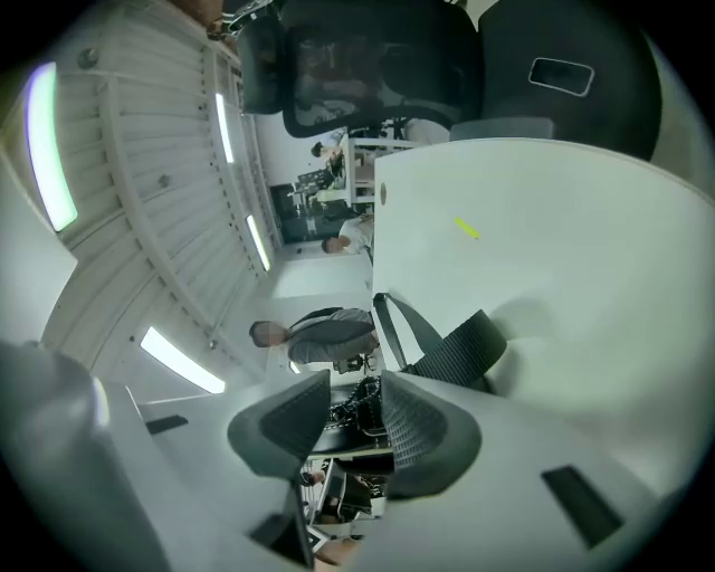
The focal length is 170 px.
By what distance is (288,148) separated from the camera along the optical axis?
3.143 m

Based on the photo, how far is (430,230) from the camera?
20.9cm

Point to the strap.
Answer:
(447,345)

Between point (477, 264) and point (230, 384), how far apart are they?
10.796ft

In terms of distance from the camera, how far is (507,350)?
10.0 centimetres

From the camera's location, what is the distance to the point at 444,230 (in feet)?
0.583

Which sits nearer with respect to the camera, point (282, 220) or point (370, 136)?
point (370, 136)

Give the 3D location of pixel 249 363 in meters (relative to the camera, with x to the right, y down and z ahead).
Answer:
(-1.850, 1.240, 2.520)

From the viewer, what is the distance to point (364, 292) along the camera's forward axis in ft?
11.211

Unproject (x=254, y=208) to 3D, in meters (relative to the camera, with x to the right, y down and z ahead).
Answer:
(-2.332, -1.915, 3.280)

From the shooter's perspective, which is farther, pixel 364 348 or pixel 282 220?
pixel 282 220

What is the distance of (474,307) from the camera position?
14.2cm

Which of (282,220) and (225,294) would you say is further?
(282,220)

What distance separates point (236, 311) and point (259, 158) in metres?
3.417

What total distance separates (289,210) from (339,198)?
3.521 meters

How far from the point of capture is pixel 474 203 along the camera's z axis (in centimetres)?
12.0

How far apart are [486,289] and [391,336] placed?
327 mm

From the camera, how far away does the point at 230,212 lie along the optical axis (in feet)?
8.417
